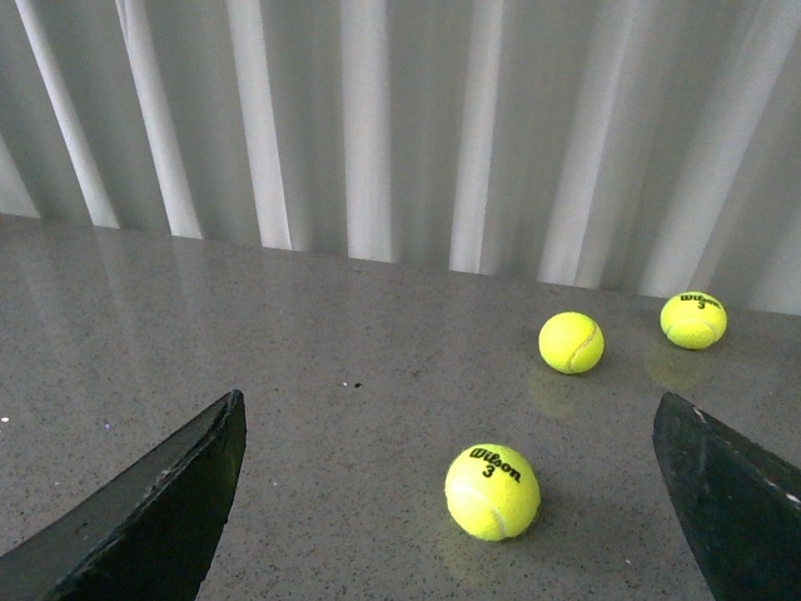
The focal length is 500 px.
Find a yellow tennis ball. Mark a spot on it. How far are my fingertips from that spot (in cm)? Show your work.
Where the fingertips would meet: pixel (443, 413), depth ≈ 10.2 cm
Yellow tennis ball: pixel (491, 482), depth ≈ 34.6 cm
Ahead = object depth - fingertip depth = 34.6 - 10.2 = 24.4 cm
Right of the fingertips ≈ 5.5 cm
Down from the fingertips ≈ 10.0 cm
Straight-line distance = √(ahead² + right² + down²) = √(24.4² + 5.5² + 10.0²) = 26.9 cm
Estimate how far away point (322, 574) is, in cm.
34.3
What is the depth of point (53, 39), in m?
0.67
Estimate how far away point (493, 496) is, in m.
0.34
